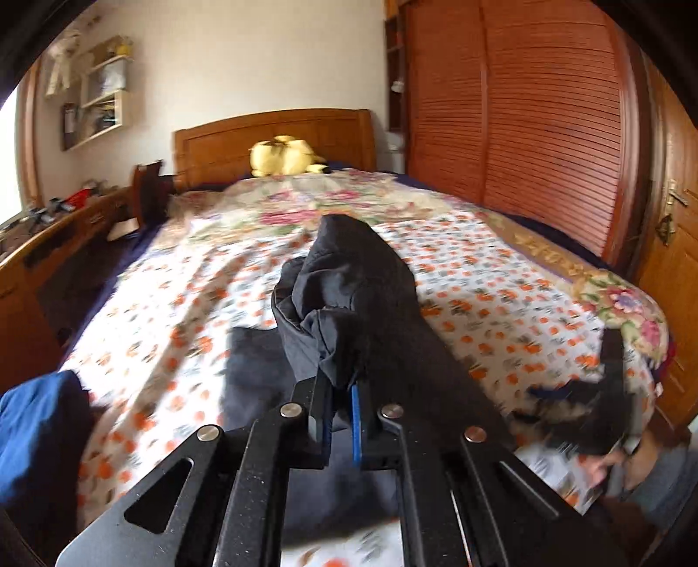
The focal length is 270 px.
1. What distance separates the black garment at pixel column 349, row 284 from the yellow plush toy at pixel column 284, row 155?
1.60 m
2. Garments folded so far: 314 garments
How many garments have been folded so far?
So far, 314 garments have been folded.
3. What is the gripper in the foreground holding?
A black garment
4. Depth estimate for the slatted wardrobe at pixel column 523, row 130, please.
0.74 m
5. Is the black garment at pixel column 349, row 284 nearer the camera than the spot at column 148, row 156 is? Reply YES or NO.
YES
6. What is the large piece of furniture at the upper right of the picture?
It is a reddish-brown wardrobe with slatted doors.
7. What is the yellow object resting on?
The bed, by the headboard
